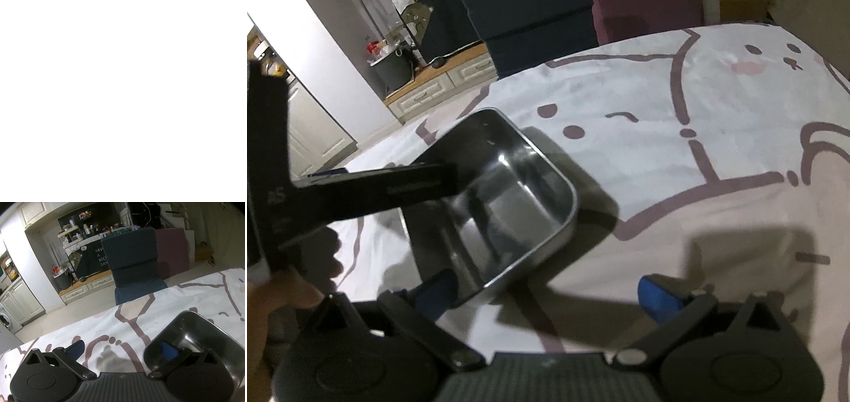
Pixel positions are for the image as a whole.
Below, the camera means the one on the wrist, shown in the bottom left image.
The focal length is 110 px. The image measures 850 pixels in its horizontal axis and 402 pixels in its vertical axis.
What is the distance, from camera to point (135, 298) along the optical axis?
78.7 centimetres

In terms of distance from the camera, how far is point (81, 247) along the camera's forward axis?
1.364 m

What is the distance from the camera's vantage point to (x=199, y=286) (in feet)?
0.797

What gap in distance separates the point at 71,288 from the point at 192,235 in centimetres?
232.3

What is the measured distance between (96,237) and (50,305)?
1357mm

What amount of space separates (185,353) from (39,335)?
1.997 m

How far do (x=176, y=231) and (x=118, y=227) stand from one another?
857 mm

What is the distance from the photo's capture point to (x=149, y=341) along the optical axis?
18.7cm

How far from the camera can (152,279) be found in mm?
898

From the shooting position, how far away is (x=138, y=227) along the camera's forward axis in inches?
49.13

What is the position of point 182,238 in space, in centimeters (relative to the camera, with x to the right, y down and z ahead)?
(93.4, -117.4, 130.1)

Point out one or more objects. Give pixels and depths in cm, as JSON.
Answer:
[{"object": "square stainless steel bowl", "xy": [199, 336], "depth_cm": 15.2}, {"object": "dark blue chair", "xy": [134, 266], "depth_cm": 81.6}, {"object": "maroon panel", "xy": [171, 251], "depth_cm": 138.4}]

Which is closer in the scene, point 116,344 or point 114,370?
point 114,370

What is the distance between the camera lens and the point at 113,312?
257 mm

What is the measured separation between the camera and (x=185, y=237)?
1.309 metres

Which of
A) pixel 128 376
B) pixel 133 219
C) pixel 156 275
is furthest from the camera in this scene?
pixel 133 219

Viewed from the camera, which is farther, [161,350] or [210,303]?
[210,303]

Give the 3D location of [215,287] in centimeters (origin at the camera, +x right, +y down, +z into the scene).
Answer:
(24.9, -7.1, 22.4)
